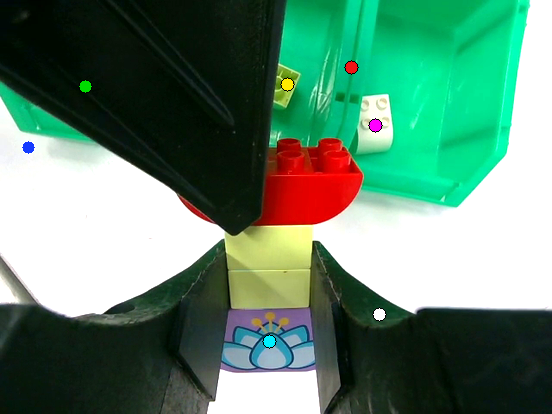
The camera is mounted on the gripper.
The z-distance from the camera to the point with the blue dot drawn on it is 29.2 centimetres.
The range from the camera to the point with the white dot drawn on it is 7.1 centimetres.
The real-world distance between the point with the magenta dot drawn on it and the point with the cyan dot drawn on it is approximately 21.0 centimetres.
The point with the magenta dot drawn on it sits 29.0 centimetres from the camera.
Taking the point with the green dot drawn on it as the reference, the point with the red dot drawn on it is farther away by 16.0 centimetres.
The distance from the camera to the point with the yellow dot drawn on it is 28.5 centimetres.
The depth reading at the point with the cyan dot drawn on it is 14.8 centimetres.
